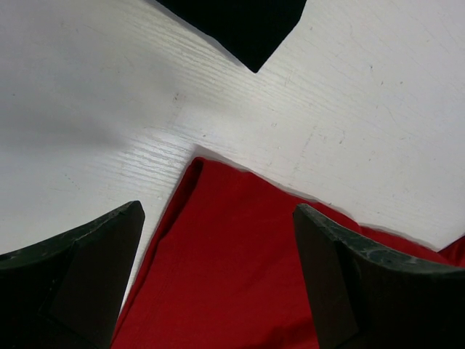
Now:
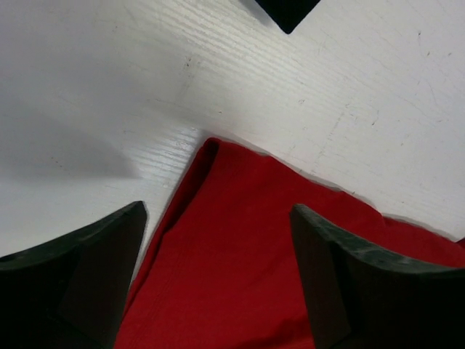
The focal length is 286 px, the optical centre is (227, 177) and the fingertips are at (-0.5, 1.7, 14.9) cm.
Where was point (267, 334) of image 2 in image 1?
[258, 340]
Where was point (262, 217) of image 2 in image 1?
[247, 226]
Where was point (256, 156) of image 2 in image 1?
[237, 172]
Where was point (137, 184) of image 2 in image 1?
[135, 197]
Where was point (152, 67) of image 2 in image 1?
[147, 101]
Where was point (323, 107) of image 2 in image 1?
[294, 129]
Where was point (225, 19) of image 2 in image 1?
[205, 62]
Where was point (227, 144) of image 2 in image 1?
[211, 162]
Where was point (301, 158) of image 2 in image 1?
[278, 173]
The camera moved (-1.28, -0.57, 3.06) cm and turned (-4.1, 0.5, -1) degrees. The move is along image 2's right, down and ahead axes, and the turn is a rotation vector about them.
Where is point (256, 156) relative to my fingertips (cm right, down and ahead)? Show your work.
In image 1: (237, 172)
Lens distortion: small
Corrected for the turn = (237, 172) rotated by (4.1, -0.5, 1) degrees = (235, 152)
Disparity in x = 235 - 256 = -21 px
Pixels from centre = 235 - 227 = 8 px
Depth = (focal length * move right - pixels from centre * move ahead) / disparity = (286 * (-1.28) - 8 * 3.06) / (-21) = (-366.08 - 24.48) / (-21) = -390.56 / (-21) = 18.6 cm
Right of the camera = (x - centre x) * depth / focal length = (256 - 227) * 18.6 / 286 = 1.9 cm
Down from the camera = (y - centre y) * depth / focal length = (156 - 177) * 18.6 / 286 = -1.4 cm
From the fingertips = (right, down, depth) - fingertips = (1.9, -1.4, 18.6) - (-0.5, 1.7, 14.9) = (2.4, -3.1, 3.7) cm
Between the fingers? no
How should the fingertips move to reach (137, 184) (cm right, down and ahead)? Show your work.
In image 1: (135, 197)
Lens distortion: small
Corrected for the turn = (135, 197) rotated by (4.1, -0.5, 1) degrees = (132, 175)
Disparity in y = 175 - 184 = -9 px, too small to triangulate
Depth ~ 17.0 cm
Right of the camera = (x - centre x) * depth / focal length = (137 - 227) * 17.0 / 286 = -5.3 cm
Down from the camera = (y - centre y) * depth / focal length = (184 - 177) * 17.0 / 286 = 0.4 cm
From the fingertips = (right, down, depth) - fingertips = (-5.3, 0.4, 17.0) - (-0.5, 1.7, 14.9) = (-4.8, -1.3, 2.1) cm
Between the fingers? no
